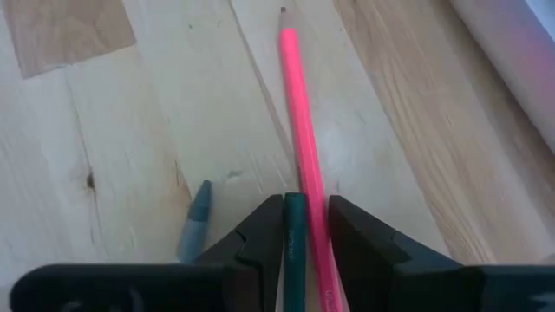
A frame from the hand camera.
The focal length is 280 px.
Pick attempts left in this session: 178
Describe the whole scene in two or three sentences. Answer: The camera looks down at a light wooden surface, with black gripper jaws along the bottom edge. A long pink pencil-like stick runs from the top towards the jaws, next to a dark green stick, and a small grey-blue object lies to their left. Part of a pale object shows in the top right corner.
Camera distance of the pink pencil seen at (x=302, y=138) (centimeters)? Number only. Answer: 11
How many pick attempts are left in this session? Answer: 178 pick attempts
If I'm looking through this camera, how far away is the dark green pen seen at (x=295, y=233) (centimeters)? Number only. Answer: 10
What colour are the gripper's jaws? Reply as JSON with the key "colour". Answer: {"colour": "black"}
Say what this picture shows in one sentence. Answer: A black gripper is over a wooden surface with a bright pink pencil-like stick, a dark green stick and a small grey-blue object.
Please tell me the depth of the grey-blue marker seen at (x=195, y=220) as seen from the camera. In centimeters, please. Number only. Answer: 10
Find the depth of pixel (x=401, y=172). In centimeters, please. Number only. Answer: 11
